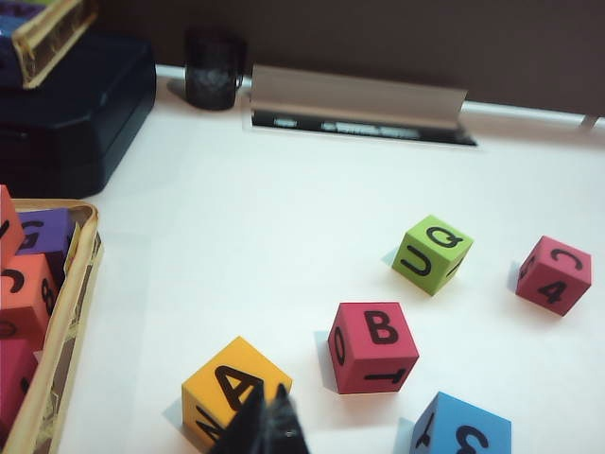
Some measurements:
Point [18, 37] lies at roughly 39 cm from the camera.
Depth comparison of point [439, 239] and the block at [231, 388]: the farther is point [439, 239].
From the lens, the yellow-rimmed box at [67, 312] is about 29 cm away.
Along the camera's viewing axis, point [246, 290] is 39 cm out.
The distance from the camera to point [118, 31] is 64 cm.
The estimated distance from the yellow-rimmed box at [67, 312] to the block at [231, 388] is 13 cm.
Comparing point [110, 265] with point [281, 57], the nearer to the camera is point [110, 265].
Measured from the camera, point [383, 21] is 68 cm away.
